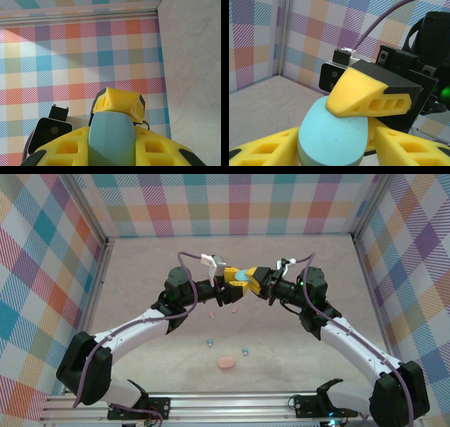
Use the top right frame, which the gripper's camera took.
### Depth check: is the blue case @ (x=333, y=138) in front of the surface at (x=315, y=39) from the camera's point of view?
Yes

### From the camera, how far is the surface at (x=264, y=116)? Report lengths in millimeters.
About 473 millimeters from the camera.

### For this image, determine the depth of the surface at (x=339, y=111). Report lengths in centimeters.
Somewhere near 8.3 centimeters.

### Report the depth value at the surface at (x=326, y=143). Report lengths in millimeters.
That's 70 millimeters.

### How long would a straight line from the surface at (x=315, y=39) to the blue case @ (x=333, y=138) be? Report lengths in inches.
It's about 26.7 inches.

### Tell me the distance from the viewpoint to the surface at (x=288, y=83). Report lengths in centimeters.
Looks like 71.6 centimeters.

